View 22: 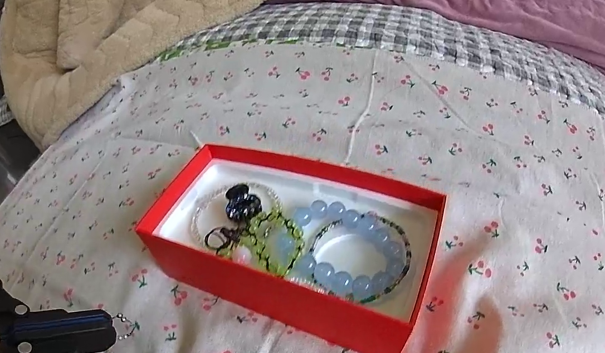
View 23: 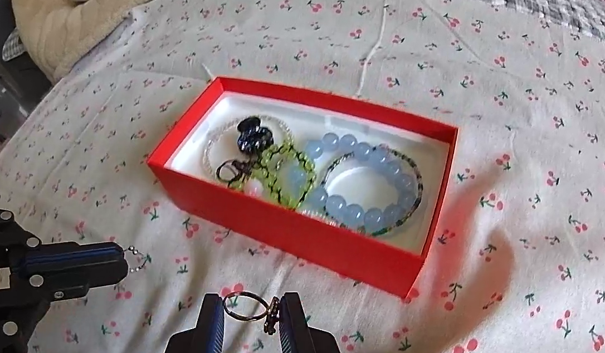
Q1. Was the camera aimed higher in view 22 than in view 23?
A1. Yes.

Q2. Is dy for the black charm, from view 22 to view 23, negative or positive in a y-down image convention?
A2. Negative.

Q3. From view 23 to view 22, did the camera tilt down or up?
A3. Up.

